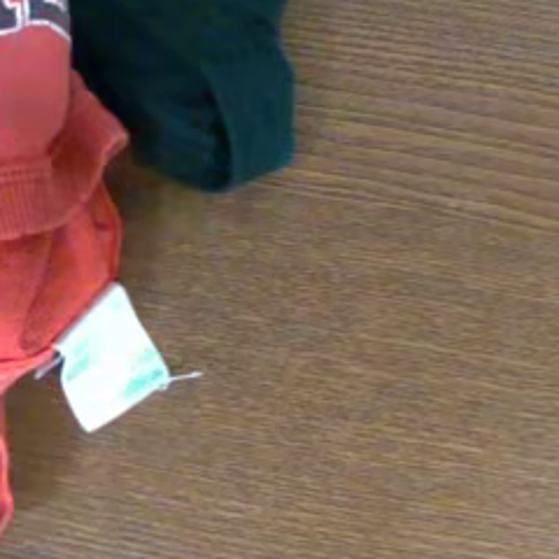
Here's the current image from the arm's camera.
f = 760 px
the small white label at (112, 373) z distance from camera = 0.242 metres
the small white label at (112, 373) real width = 0.030 metres
